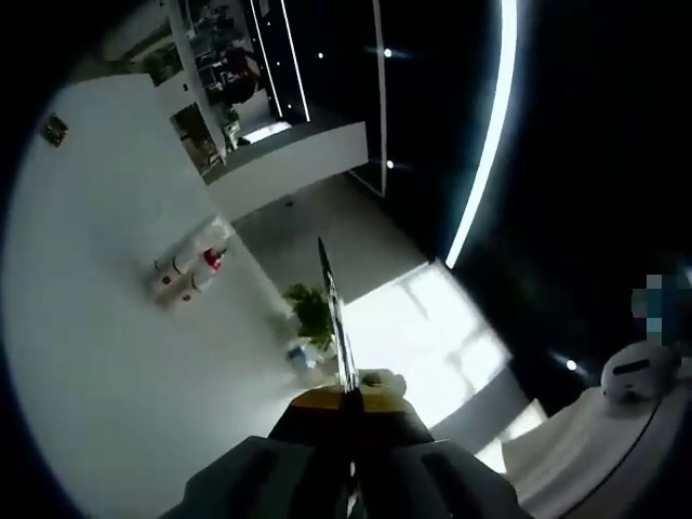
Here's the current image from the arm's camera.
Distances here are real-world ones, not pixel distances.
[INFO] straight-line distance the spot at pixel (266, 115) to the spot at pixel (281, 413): 6.91 m
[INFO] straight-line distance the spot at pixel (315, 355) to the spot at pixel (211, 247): 0.92 m
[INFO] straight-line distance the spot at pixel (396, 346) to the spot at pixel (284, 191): 2.34 m
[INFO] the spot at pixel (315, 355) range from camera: 1.14 m
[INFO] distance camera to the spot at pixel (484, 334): 2.46 m
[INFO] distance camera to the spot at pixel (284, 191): 2.70 m
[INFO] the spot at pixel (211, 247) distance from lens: 0.33 m
